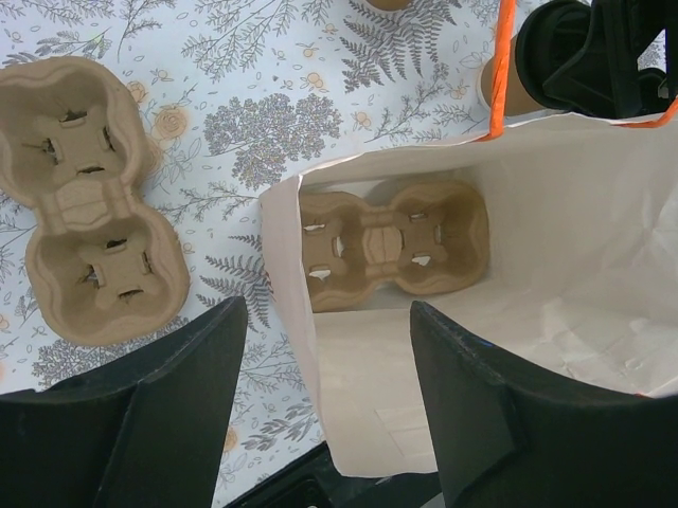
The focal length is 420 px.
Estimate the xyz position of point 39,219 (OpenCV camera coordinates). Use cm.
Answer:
(-21.5, -2.8, 30.4)

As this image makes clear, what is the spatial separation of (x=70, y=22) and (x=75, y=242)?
19.6 centimetres

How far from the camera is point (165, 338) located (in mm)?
101

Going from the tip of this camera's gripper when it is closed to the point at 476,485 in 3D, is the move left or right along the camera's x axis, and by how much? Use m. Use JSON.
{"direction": "right", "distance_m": 0.030}

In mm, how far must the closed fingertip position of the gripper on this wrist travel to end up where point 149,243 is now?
231

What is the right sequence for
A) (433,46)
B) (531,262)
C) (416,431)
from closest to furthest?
(416,431) → (531,262) → (433,46)

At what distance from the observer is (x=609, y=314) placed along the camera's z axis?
11.10 inches

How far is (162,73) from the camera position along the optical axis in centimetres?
37.5

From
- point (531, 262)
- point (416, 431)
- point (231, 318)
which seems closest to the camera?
point (231, 318)

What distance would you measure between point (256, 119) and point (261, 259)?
0.442ft

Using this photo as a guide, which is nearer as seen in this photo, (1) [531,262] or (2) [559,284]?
(2) [559,284]

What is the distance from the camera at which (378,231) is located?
0.401 m

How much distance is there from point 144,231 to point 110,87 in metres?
0.110

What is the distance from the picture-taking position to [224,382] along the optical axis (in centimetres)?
12.0

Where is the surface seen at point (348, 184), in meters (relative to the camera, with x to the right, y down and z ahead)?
(0.017, -0.071, 0.402)

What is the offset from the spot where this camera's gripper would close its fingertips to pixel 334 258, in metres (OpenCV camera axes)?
(0.005, -0.017, 0.263)

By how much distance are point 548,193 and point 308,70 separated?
0.245m

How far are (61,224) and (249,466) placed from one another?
0.286 metres

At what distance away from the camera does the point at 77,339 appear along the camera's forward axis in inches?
12.23

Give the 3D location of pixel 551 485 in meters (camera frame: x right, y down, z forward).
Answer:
(0.032, 0.033, 0.059)

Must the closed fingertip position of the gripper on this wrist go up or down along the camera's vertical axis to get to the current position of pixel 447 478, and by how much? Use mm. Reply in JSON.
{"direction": "down", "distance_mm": 36}

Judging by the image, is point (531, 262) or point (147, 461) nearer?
point (147, 461)

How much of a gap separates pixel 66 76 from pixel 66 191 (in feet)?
0.274

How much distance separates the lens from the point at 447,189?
1.313ft

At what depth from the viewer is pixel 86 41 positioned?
0.361 metres

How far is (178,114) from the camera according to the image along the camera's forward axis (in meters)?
0.381
